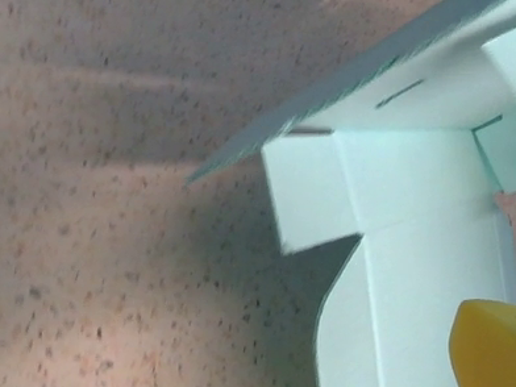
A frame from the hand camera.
> sideways move needed to align with the paper box @ x=396, y=150? Tell me briefly.
0.077 m to the right.
> How far ahead of your fingertips is the paper box @ x=396, y=150, counting only the way the gripper faces? Tell me briefly.
Something like 0.127 m.
